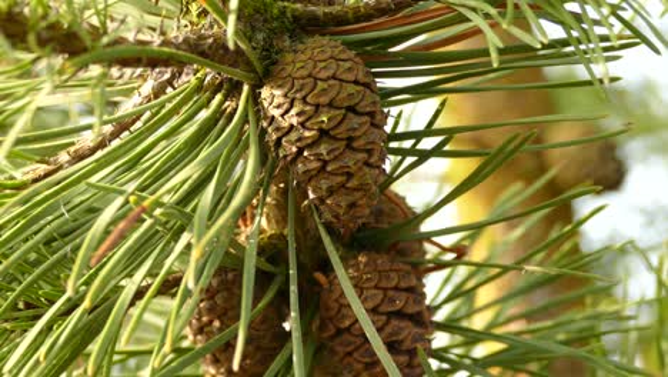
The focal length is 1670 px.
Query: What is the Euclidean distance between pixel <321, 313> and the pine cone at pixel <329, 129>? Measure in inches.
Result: 2.7 in.
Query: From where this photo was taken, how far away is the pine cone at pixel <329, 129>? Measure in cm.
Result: 45.5 cm.
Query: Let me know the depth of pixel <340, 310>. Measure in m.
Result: 0.494 m.
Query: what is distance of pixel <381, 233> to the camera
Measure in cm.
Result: 51.2 cm.
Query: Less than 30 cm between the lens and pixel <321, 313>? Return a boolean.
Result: False
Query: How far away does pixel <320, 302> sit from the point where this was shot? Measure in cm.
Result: 50.2 cm.
